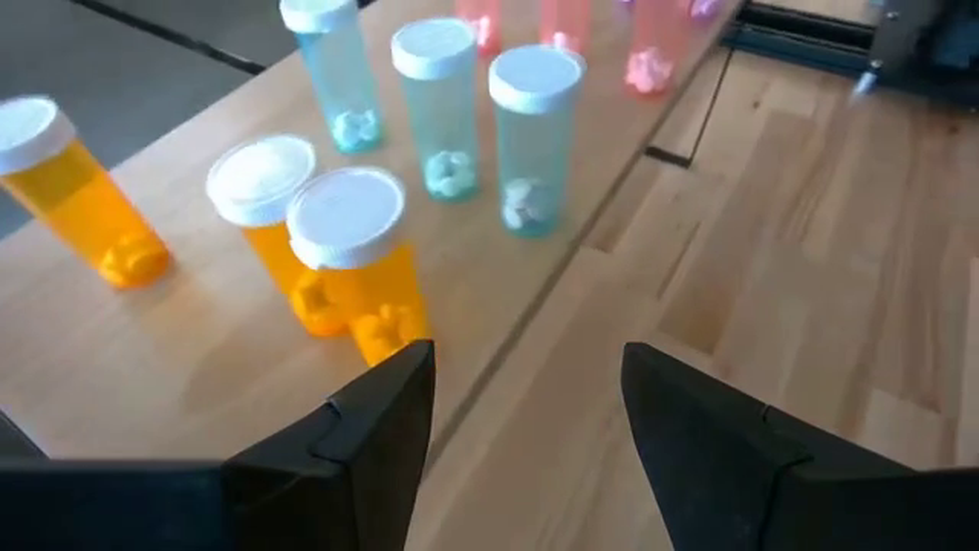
Q1. How far does the orange pill bottle at (55, 178) sit from the gripper fingertips?
A1. 6 in

Q2. How far is the orange medicine bottle at (260, 173) from the end effector fingertips?
A2. 3 in

